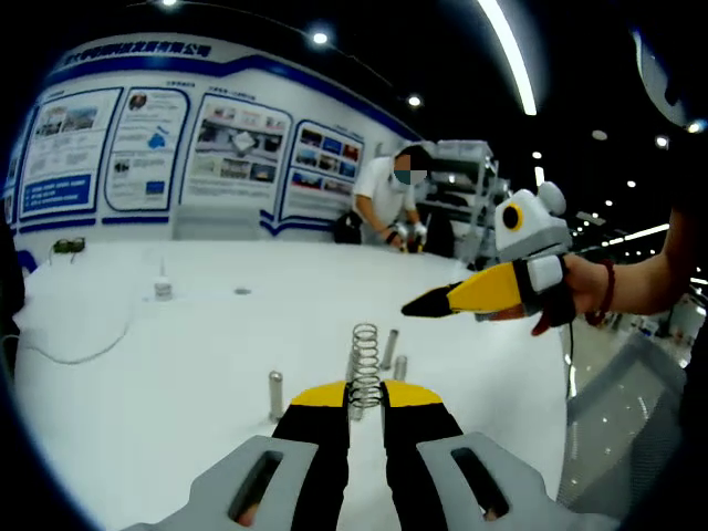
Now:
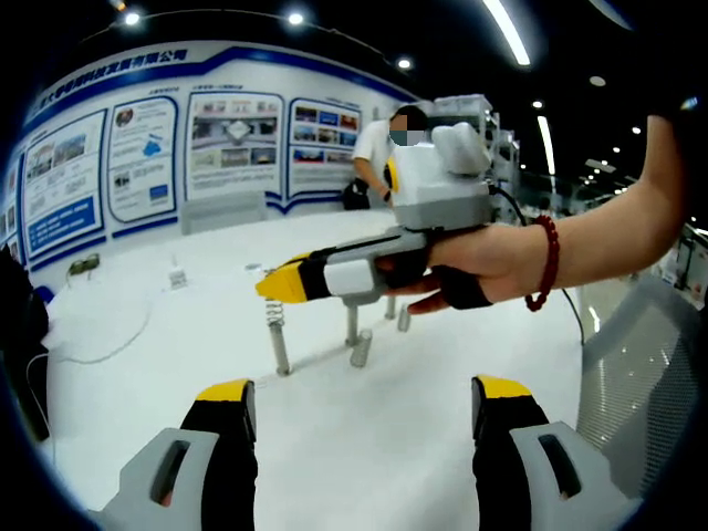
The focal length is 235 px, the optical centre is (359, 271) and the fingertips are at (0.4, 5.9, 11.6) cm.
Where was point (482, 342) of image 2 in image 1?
[472, 395]
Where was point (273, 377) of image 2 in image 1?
[264, 423]
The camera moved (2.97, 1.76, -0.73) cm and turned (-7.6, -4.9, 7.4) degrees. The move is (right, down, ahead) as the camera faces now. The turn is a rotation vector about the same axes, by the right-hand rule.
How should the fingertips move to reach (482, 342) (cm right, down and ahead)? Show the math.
Same point in image 1: (472, 395)
Lens distortion: too large to triangulate
Depth ≈ 26.4 cm
Right of the camera ≈ 16.0 cm
Down from the camera ≈ 9.2 cm
From the fingertips = (right, down, depth) - fingertips = (16.0, 9.2, 26.4) - (0.4, 5.9, 11.6) = (15.6, 3.3, 14.8) cm
Is that point where the fingertips would close? no
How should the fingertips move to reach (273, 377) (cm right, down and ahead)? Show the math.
Same point in image 1: (264, 423)
Lens distortion: too large to triangulate
Depth ≈ 20.7 cm
Right of the camera ≈ -8.5 cm
Down from the camera ≈ 10.6 cm
From the fingertips = (right, down, depth) - fingertips = (-8.5, 10.6, 20.7) - (0.4, 5.9, 11.6) = (-8.9, 4.7, 9.1) cm
Is that point where the fingertips would close? no
